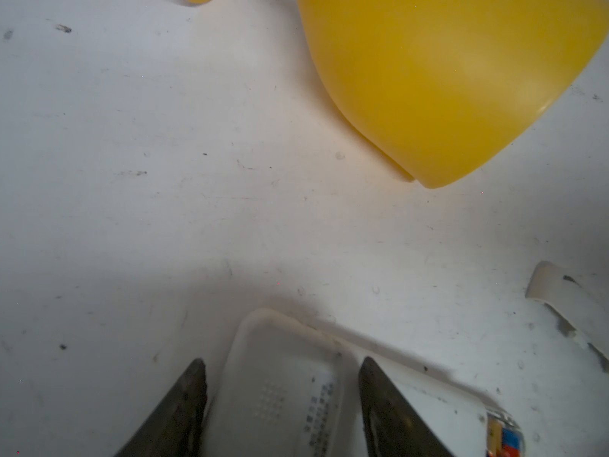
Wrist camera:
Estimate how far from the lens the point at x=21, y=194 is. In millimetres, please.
95 mm from the camera.
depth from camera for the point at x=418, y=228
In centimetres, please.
Roughly 14.5 cm.
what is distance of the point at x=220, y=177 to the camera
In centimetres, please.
12.1 cm or so.
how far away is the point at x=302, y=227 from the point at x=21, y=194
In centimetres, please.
12.0 cm or so.
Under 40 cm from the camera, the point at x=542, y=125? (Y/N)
Y
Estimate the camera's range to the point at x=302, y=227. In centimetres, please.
Close to 12.6 cm.
